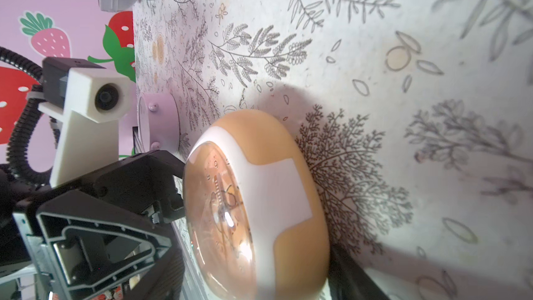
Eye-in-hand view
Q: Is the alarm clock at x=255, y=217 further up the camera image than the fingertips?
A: yes
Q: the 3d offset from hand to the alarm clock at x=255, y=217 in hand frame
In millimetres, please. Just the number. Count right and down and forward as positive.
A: (0, -29, -5)
